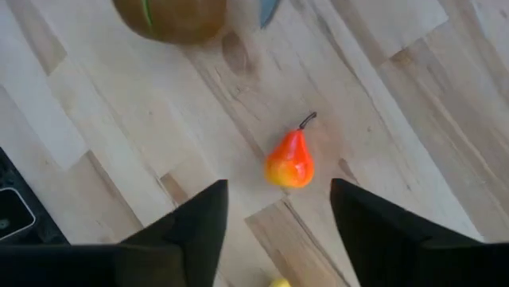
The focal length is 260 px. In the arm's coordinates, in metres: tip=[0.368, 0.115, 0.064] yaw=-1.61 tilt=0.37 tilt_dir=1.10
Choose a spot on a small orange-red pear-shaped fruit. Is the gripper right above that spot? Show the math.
Small orange-red pear-shaped fruit: at (289, 163)
Spot straight below the gripper: (307, 156)
Gap right in the image ~ -0.011 m
Gap up in the image ~ -0.004 m
Image right, in the arm's axes = (cos(yaw), sin(yaw)) = (cos(-1.61), sin(-1.61)) = (-0.039, -0.999)
Image up, in the arm's axes = (-sin(yaw), cos(yaw)) = (0.999, -0.039)
Move = gap right * image right + gap up * image up = -0.011 * (-0.039, -0.999) + (-0.004) * (0.999, -0.039) = (-0.004, 0.011) m
Goal = tip + move = (0.368, 0.115) + (-0.004, 0.011) = (0.364, 0.126) m
Length of the move = sqrt((-0.004)**2 + 0.011**2) = 0.012 m
Lined up (within 0.02 m)? 0.012 < 0.02, so yes
